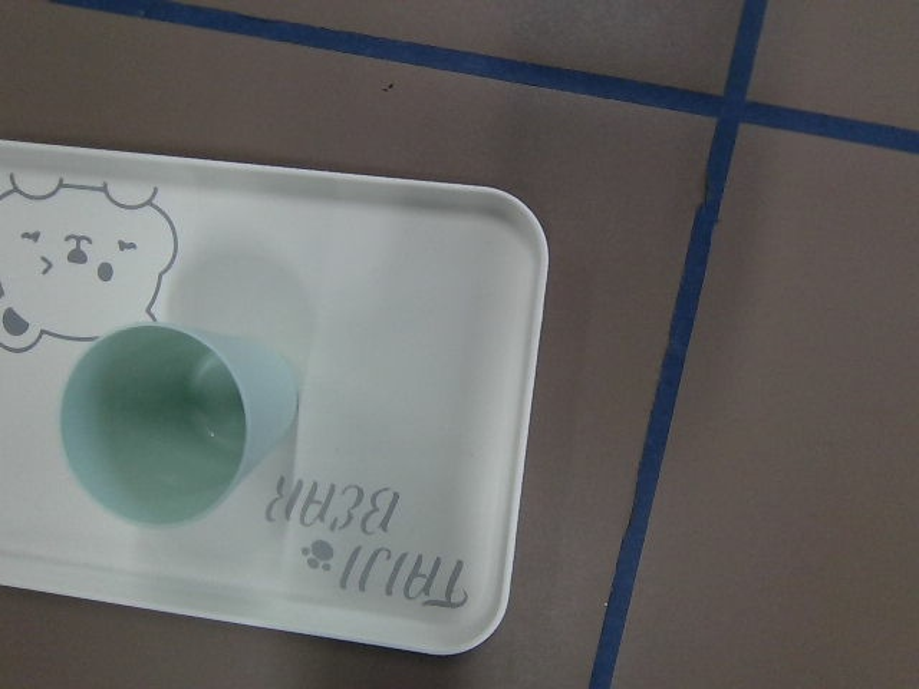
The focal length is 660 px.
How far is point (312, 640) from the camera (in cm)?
33.2
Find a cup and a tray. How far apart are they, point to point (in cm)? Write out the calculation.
Cup: pixel (173, 424), depth ≈ 31.0 cm
Tray: pixel (415, 361), depth ≈ 31.9 cm
Gap across the image ≈ 11.7 cm
Depth gap = 31.9 - 31.0 = 0.9 cm
Distance = √(gap across the image² + depth gap²) = √(11.7² + 0.9²) = 11.7 cm
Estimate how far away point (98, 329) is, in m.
0.333
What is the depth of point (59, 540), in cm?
33.9
